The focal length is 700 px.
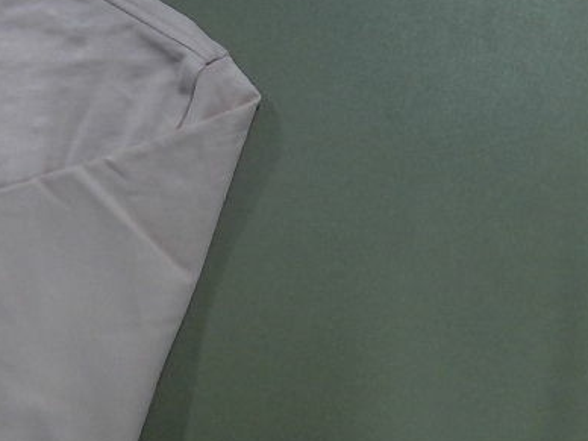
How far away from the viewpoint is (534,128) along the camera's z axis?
276mm

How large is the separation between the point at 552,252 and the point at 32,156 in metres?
0.212

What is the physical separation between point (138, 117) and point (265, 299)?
0.091 meters

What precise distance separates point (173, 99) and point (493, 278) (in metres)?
0.146

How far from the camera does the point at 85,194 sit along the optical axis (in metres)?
0.285

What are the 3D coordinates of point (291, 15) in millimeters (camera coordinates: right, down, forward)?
(-1, -85, 288)

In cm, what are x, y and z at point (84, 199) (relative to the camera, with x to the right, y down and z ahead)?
(-8.6, -0.9, 28.4)

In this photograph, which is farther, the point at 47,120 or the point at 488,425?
the point at 47,120

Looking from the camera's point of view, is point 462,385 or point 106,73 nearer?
point 462,385

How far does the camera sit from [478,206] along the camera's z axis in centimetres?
27.5

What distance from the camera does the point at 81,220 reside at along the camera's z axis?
283 millimetres

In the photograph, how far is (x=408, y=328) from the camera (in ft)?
0.892

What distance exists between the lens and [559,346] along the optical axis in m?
0.267

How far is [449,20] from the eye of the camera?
0.283m

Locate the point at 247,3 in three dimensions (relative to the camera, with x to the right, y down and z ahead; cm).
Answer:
(-1.9, -9.1, 29.0)

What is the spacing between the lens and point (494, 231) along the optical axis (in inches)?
10.76

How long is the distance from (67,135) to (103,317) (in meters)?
0.077

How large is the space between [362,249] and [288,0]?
10.8 centimetres

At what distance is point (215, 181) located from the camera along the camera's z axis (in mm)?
282

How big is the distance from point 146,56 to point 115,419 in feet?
0.479
